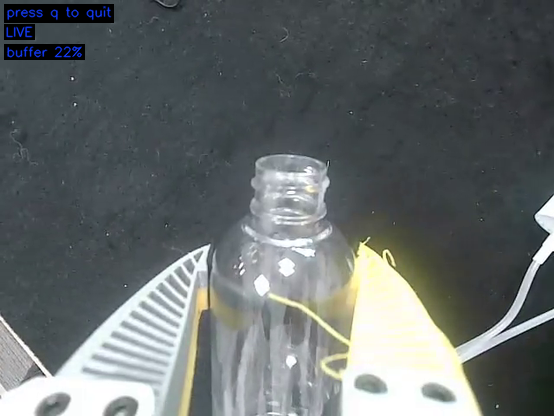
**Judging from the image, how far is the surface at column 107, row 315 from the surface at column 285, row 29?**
around 18.0 centimetres

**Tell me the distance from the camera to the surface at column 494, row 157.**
around 18.6 centimetres

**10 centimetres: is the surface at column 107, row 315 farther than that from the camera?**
yep

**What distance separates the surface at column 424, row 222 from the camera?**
around 19.1 centimetres

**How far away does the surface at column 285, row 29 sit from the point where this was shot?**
around 20.4 centimetres

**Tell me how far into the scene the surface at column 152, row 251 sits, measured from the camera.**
around 21.2 centimetres

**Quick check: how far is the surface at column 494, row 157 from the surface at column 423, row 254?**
around 5.6 centimetres

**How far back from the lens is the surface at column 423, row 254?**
around 19.0 centimetres

